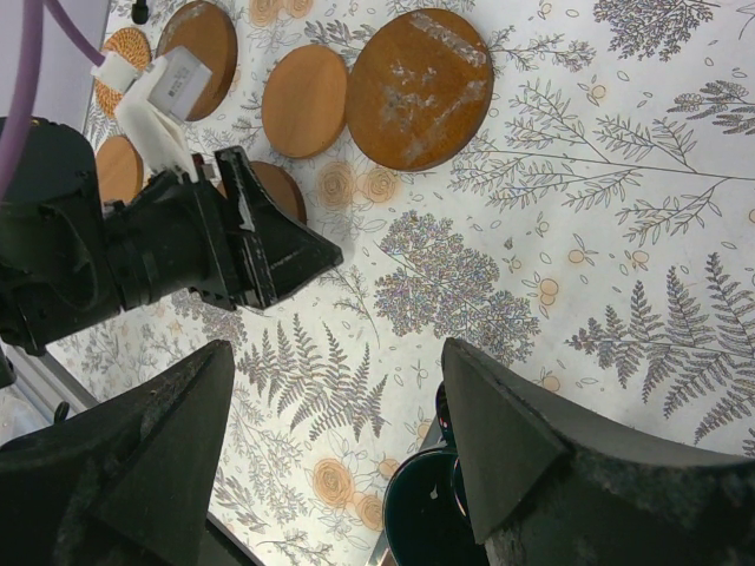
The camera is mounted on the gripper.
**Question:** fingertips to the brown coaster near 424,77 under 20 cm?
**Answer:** Nope

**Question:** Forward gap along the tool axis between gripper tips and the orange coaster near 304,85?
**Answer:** Approx. 306 mm.

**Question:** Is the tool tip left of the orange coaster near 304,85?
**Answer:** Nope

